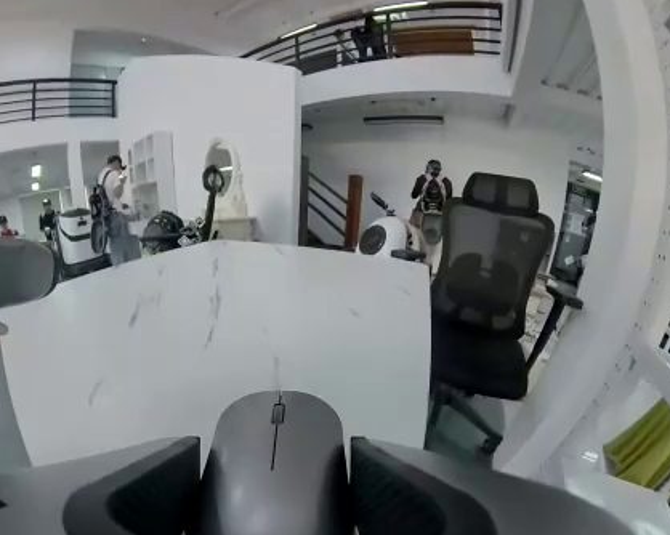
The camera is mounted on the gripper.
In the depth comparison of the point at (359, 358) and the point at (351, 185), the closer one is the point at (359, 358).
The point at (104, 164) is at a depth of 314.4 centimeters.
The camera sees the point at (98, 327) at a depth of 20.3 centimeters.
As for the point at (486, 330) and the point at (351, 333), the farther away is the point at (486, 330).
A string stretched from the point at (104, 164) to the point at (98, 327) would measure 518.0 centimeters.
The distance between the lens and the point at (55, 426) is 7.1 centimeters.
